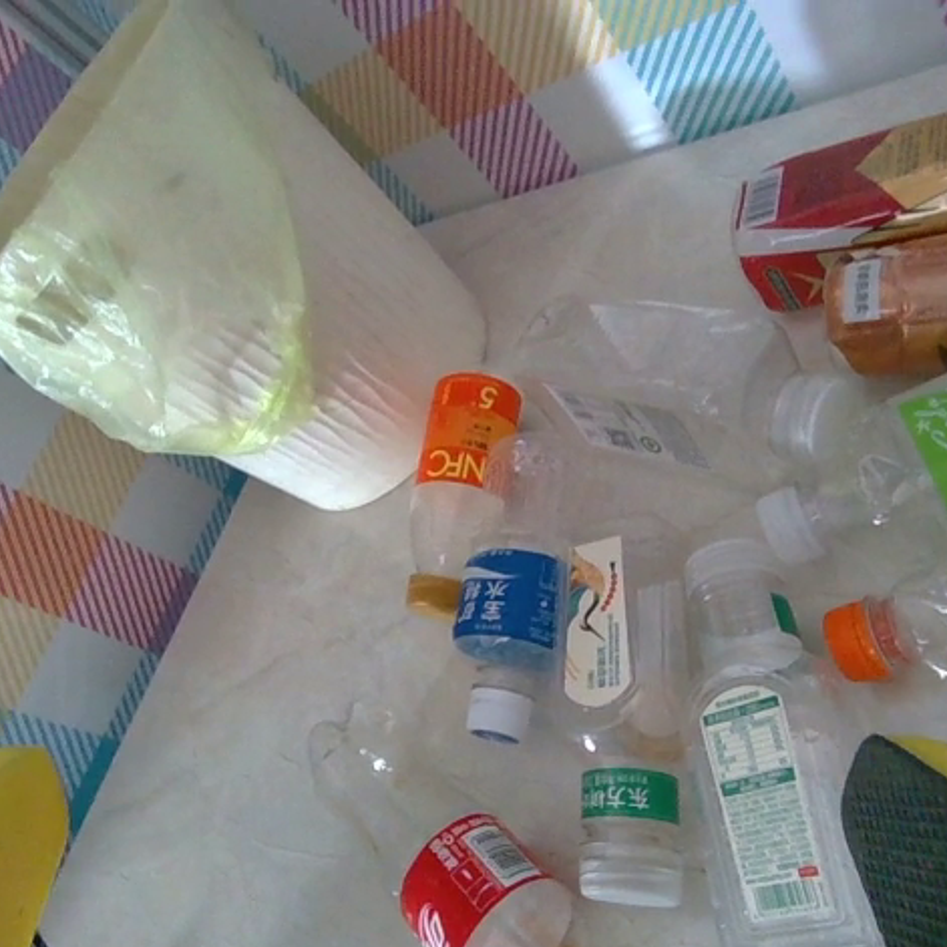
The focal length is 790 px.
Quick one: is the blue-labelled bottle right or left of the gripper in the frame?
Right
Assess: does a 50 cm forward motion of the gripper leave the fingertips short of the yellow cap @ (431, 594)?
No
the move from the yellow cap @ (431, 594) to the blue-labelled bottle @ (511, 622) in camera left/right, up/down, forward/back?
Right by 4.0 cm; down by 0.4 cm; back by 7.3 cm
